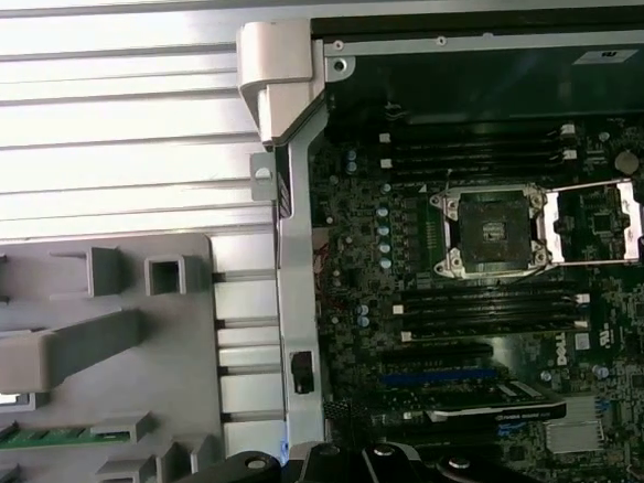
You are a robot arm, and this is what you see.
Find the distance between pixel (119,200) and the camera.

0.375 m

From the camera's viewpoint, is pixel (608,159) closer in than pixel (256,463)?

no

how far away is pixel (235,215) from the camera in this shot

0.376 m

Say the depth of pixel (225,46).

0.382 m

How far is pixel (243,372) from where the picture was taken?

0.372 m

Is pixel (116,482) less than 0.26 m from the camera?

no

